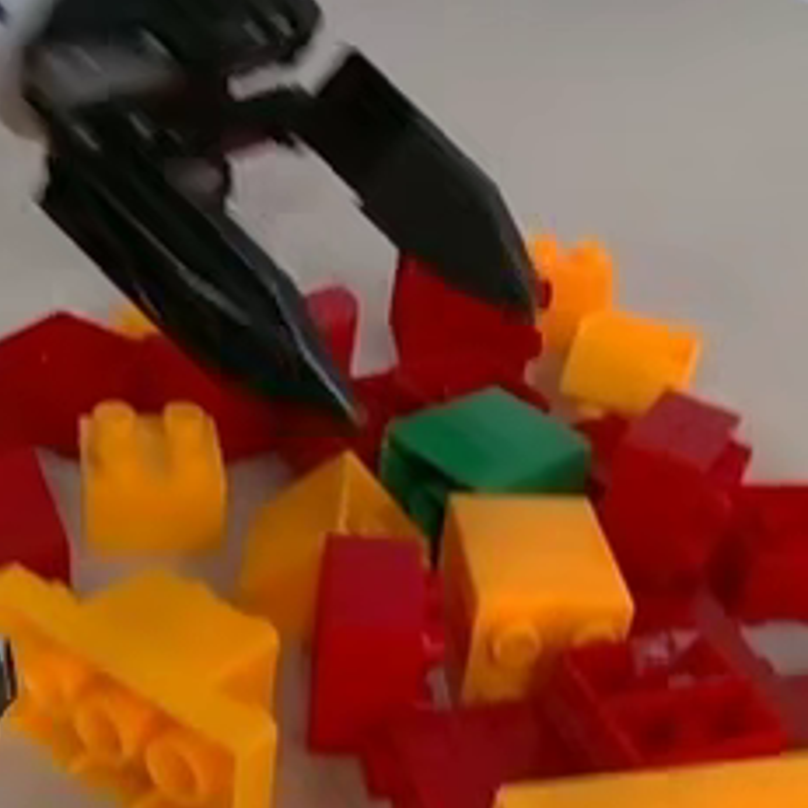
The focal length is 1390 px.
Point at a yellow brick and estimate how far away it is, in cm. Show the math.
Pixel: (627, 362)
Edge pixels: (571, 352), (690, 378)
Size in pixels = sqrt((690 - 571)^2 + (378 - 352)^2) = 122 px
True size ≈ 3.1 cm
Depth = focal length * true size / size in pixels = 1390 * 3.1 / 122 = 35.3 cm
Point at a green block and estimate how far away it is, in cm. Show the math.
Pixel: (480, 445)
Edge pixels: (385, 489), (572, 428)
Size in pixels = sqrt((572 - 385)^2 + (489 - 428)^2) = 197 px
True size ≈ 4.5 cm
Depth = focal length * true size / size in pixels = 1390 * 4.5 / 197 = 31.8 cm
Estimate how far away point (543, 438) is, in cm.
30.7
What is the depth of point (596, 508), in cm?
29.7
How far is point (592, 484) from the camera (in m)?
0.307
